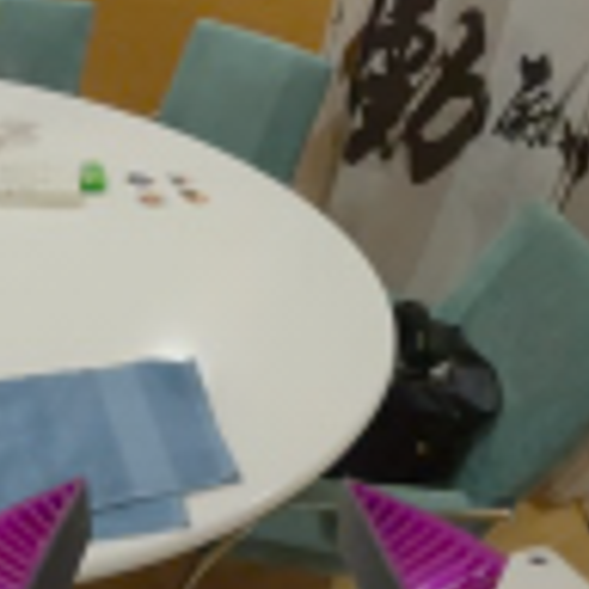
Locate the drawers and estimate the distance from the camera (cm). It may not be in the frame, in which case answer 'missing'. missing
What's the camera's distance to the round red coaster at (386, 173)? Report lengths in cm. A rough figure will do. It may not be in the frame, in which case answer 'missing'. missing
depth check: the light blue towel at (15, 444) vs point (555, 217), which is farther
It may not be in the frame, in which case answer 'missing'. point (555, 217)
